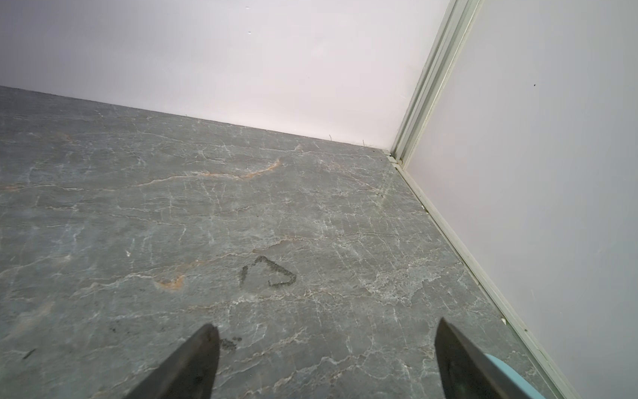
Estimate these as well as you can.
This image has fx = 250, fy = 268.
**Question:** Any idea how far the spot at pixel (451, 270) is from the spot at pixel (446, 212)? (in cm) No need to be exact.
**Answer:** Approx. 18 cm.

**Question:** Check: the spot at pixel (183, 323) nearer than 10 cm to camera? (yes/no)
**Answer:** No.

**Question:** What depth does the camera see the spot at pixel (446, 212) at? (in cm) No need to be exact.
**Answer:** Approx. 45 cm.

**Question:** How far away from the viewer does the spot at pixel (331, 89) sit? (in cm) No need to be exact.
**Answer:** Approx. 48 cm.

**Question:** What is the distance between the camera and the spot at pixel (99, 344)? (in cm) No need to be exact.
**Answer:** Approx. 17 cm.

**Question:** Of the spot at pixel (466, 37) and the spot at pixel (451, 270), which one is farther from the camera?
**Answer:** The spot at pixel (466, 37).

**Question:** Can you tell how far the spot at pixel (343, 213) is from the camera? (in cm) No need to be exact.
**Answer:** Approx. 33 cm.

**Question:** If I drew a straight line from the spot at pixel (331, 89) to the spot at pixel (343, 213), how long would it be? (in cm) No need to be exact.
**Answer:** Approx. 26 cm.

